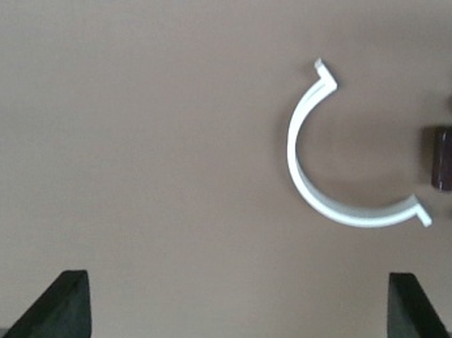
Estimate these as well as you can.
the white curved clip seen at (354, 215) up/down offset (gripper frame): 8 cm down
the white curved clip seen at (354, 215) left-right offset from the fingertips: 10 cm to the right
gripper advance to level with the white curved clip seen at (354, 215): 35 cm
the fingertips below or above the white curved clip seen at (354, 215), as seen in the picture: below
